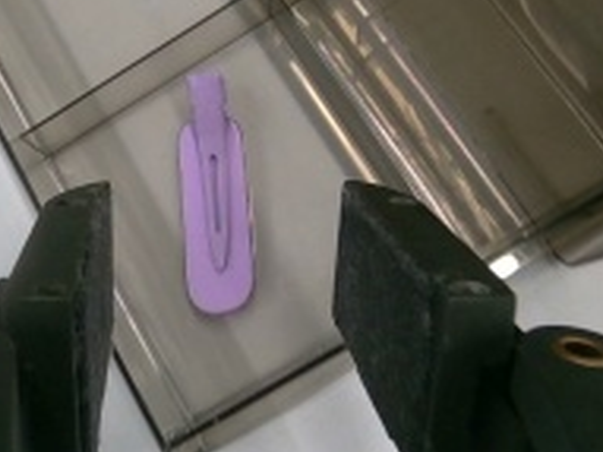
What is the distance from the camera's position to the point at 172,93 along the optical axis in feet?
0.53

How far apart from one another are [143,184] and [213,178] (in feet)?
0.06

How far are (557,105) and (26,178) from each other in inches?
4.81

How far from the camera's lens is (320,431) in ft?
0.50

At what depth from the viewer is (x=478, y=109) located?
16.2 cm

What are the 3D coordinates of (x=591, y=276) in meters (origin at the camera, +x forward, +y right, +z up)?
(0.158, 0.060, -0.010)

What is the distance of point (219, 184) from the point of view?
0.506 feet

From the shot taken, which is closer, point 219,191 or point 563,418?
point 563,418

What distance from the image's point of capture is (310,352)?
0.15m

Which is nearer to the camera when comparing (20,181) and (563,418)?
(563,418)

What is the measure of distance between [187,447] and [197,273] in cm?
3.8

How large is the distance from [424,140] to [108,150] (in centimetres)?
7.3

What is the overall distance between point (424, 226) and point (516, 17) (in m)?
0.09

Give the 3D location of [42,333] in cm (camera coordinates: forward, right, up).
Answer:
(6.8, -2.7, -1.1)

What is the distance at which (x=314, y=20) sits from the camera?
164mm

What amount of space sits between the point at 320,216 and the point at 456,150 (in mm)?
33

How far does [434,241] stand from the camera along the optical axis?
86 mm

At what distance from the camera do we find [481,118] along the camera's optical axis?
0.16 meters

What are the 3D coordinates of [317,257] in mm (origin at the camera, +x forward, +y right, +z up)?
(156, 3, -7)

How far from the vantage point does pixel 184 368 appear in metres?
0.15
